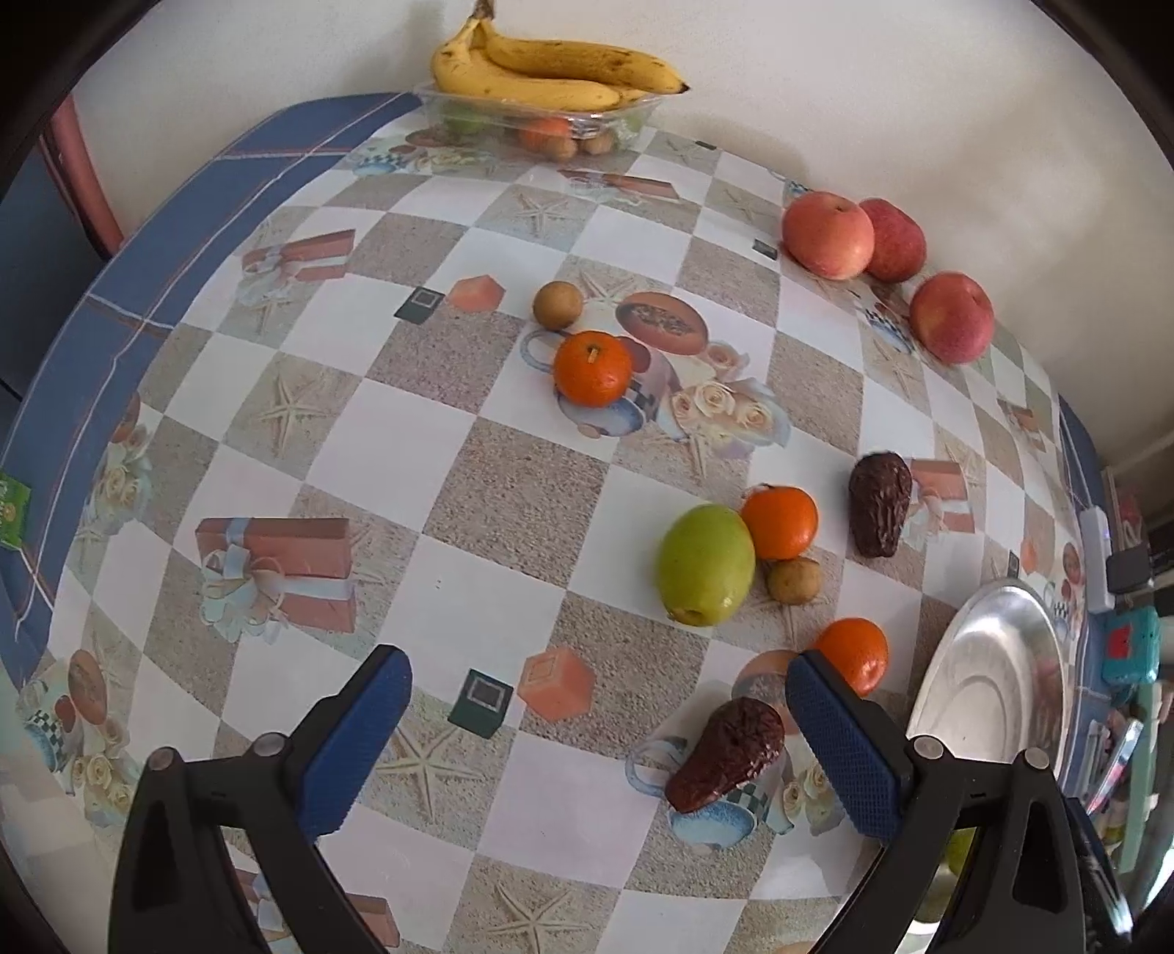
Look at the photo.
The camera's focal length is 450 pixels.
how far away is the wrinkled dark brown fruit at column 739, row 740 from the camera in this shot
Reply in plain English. In camera coordinates, the wrinkled dark brown fruit at column 739, row 740 has a depth of 16 centimetres.
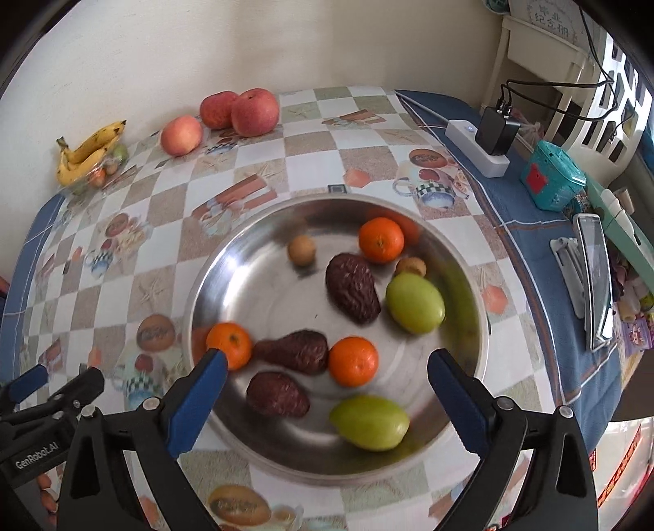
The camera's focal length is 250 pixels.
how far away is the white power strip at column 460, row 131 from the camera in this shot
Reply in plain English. In camera coordinates, the white power strip at column 460, row 131 has a depth of 30 centimetres.
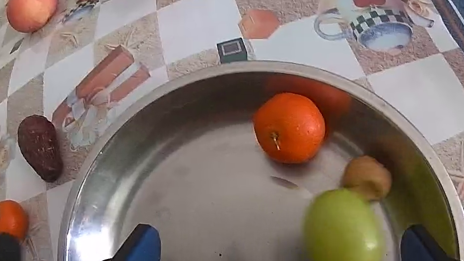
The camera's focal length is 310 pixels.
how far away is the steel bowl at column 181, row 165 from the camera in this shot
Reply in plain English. In camera coordinates, the steel bowl at column 181, row 165 has a depth of 19 centimetres.
